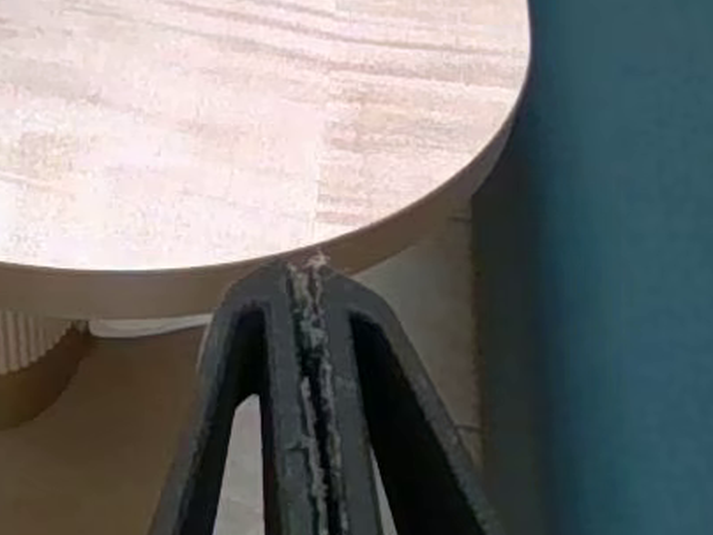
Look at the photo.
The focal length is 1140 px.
Tell me the depth offset from pixel (283, 191) to pixel (454, 13).
=> ~3.4 inches
Kindly provide the distance between pixel (200, 126) and pixel (618, 475).
=> ~16.8 inches
How far does pixel (83, 507) lie from the point of view of this shot?
=> ~41.6 inches
When you look at this photo, can you tell me which of the two, pixel (618, 475) or pixel (62, 182), is positioned farther away from the camera that took it?
=> pixel (618, 475)
Is pixel (267, 246) more than 20 inches from where the picture was taken? Return a boolean.
=> false
Find the depth of pixel (200, 126).
=> ~13.8 inches
Straight-line distance, pixel (83, 507) to pixel (454, 13)?
=> ~30.4 inches
